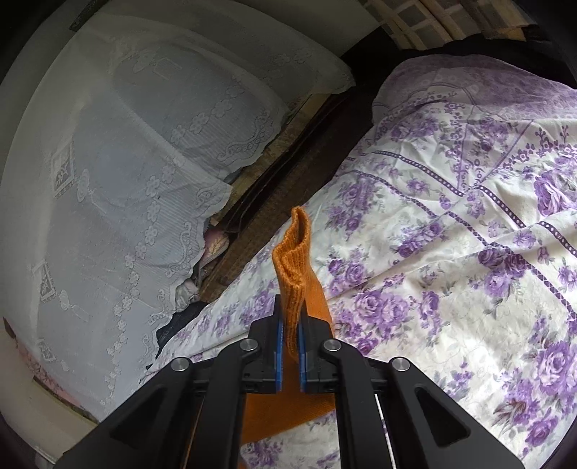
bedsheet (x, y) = (451, 271)
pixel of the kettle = not in this picture
